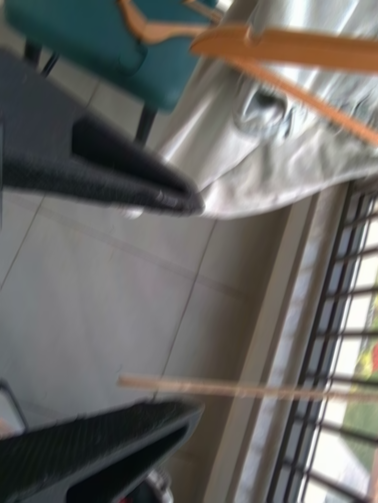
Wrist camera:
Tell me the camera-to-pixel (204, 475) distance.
Looks like 1.33 m.
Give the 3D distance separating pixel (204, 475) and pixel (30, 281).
Straight line: 0.86 m.
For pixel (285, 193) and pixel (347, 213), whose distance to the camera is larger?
Pixel (347, 213) lies farther out.
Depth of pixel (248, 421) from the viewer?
The camera is 1.20 m from pixel (248, 421).
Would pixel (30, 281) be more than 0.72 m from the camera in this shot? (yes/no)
Yes.
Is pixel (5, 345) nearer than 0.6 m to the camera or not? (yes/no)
No.
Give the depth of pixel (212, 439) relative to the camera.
Maybe 1.38 m.
